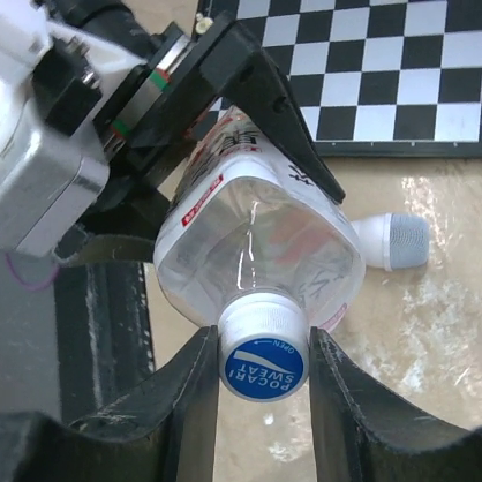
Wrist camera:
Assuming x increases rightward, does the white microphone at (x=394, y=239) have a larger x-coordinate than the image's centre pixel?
Yes.
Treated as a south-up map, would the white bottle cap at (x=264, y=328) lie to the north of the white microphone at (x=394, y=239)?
Yes.
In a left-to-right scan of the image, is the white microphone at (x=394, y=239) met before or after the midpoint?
After.
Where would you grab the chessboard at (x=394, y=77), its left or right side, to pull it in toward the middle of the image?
Left.
